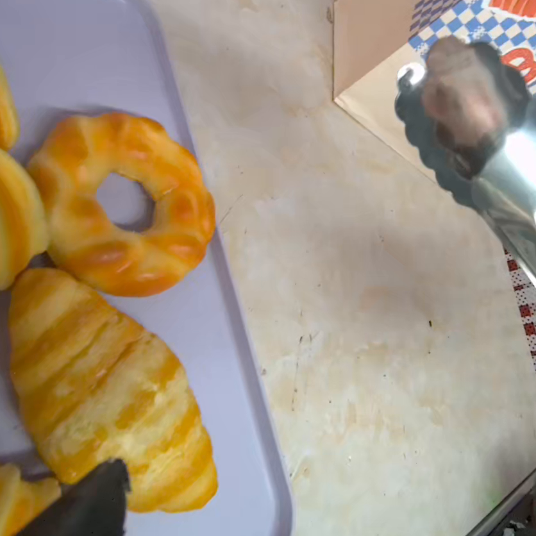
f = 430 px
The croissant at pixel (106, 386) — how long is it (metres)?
Around 0.116 m long.
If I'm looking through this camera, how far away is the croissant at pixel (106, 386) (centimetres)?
It's about 19.1 cm away.
